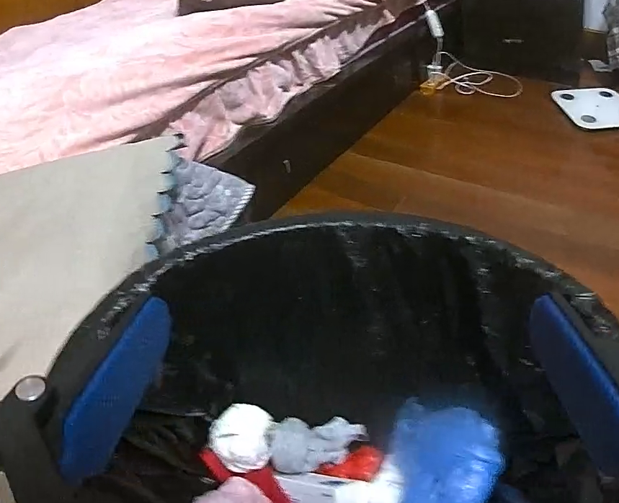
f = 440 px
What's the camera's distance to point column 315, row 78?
I'd estimate 43.7 in.
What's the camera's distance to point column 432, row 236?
I'd estimate 11.8 in.
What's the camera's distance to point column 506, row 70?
I'd estimate 60.1 in.
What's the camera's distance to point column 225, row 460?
I'd estimate 12.5 in.
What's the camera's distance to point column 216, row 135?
I'd estimate 36.7 in.
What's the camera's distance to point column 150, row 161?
I'd estimate 18.6 in.
